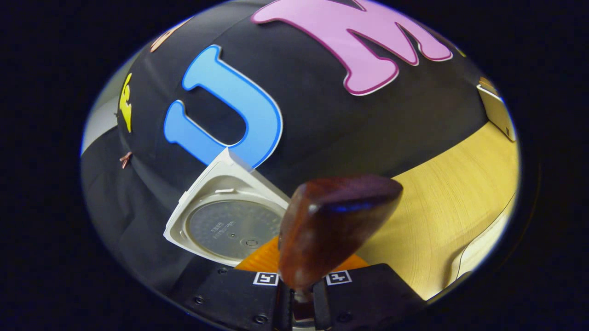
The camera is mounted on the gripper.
Q: Quick check: how far is the spot at pixel [230, 111] from the spot at pixel [259, 271] in m?
A: It comes to 0.297 metres.
Q: What is the direct line distance between the spot at pixel [372, 163] and the spot at pixel [201, 124] in m?
A: I get 0.438 metres.
Q: Is the spot at pixel [230, 111] at less than 0.33 metres from the camera? True or false?
A: True
Q: In the actual world, the spot at pixel [396, 139] is how far from the spot at pixel [298, 94] in m?
A: That's roughly 0.246 metres.
